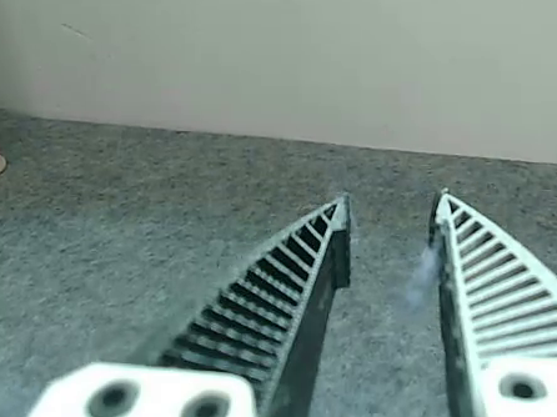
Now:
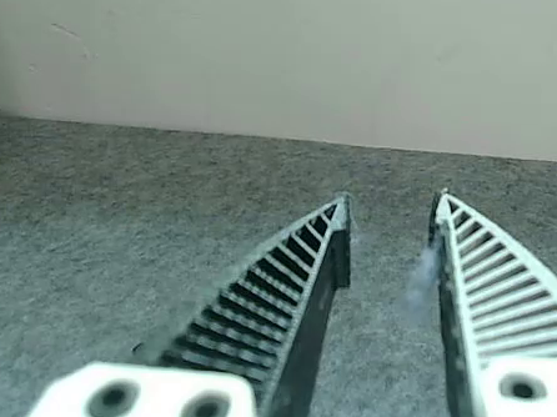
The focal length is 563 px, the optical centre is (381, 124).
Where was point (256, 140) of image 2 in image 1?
[265, 141]
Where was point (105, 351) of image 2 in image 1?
[116, 352]
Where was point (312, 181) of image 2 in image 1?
[321, 183]
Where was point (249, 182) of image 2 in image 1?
[257, 183]
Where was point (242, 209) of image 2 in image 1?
[252, 210]
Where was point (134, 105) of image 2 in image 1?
[143, 105]
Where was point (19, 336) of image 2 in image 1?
[30, 336]
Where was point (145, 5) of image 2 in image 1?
[155, 6]
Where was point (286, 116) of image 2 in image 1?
[295, 118]
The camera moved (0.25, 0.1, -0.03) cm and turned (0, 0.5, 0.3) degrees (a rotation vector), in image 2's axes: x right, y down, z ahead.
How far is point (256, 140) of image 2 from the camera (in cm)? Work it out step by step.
Match in image 1: (265, 141)
Lens distortion: small
Corrected for the turn = (265, 141) rotated by (0, -0.5, -0.3) degrees = (260, 142)
Parallax in x = 260 - 256 = 4 px, too small to triangulate
Depth by eye ≈ 40.9 cm
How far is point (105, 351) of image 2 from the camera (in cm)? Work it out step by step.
Match in image 1: (116, 352)
Lens distortion: small
Corrected for the turn = (116, 352) rotated by (0, -0.5, -0.3) degrees = (111, 354)
Parallax in x = 111 - 105 = 6 px, too small to triangulate
Depth by eye ≈ 23.9 cm
